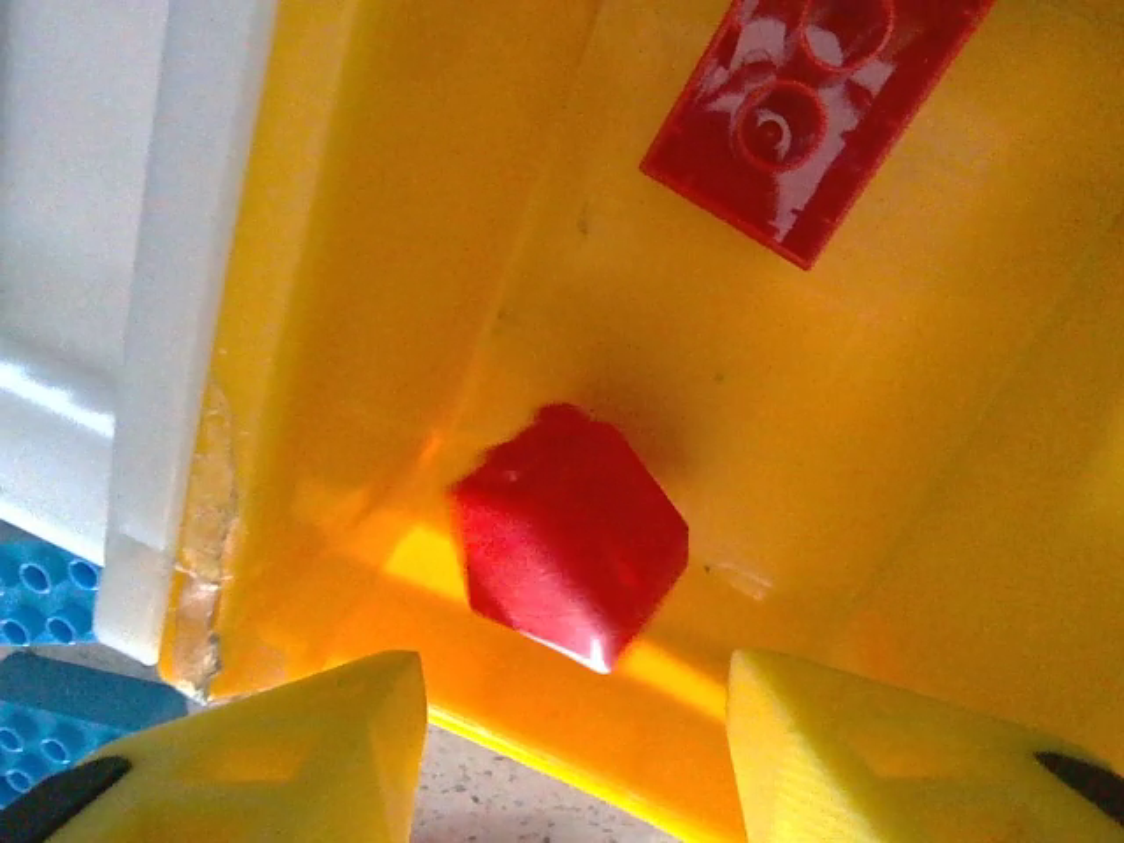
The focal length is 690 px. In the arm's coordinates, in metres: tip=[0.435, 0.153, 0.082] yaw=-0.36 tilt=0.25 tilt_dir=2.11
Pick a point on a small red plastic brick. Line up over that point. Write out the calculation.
Small red plastic brick: pixel (571, 538)
Spot straight below the gripper: (602, 591)
Offset right in the picture ≈ -0.005 m
Offset up in the picture ≈ 0.009 m
Picture right, in the arm's axes = (cos(yaw), sin(yaw)) = (cos(-0.36), sin(-0.36)) = (0.936, -0.352)
Picture up, in the arm's axes = (-sin(yaw), cos(yaw)) = (0.352, 0.936)
Move = offset right × picture right + offset up × picture up = -0.005 × (0.936, -0.352) + 0.009 × (0.352, 0.936) = (-0.002, 0.010) m
New position = tip + move = (0.435, 0.153) + (-0.002, 0.010) = (0.433, 0.163) m
Length of the move = √((-0.002)² + 0.010²) = 0.010 m
Lined up before moving (within 0.02 m)? 0.010 < 0.02, so yes
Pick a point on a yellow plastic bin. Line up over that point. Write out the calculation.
Yellow plastic bin: pixel (413, 229)
Spot straight below the gripper: (602, 591)
Offset right in the picture ≈ -0.023 m
Offset up in the picture ≈ 0.060 m
Picture right, in the arm's axes = (cos(yaw), sin(yaw)) = (cos(-0.36), sin(-0.36)) = (0.936, -0.352)
Picture up, in the arm's axes = (-sin(yaw), cos(yaw)) = (0.352, 0.936)
Move = offset right × picture right + offset up × picture up = -0.023 × (0.936, -0.352) + 0.060 × (0.352, 0.936) = (0.000, 0.064) m
New position = tip + move = (0.435, 0.153) + (0.000, 0.064) = (0.435, 0.217) m
Length of the move = √(0.000² + 0.064²) = 0.064 m
Lined up before moving (within 0.02 m)? 0.064 ≥ 0.02, so no
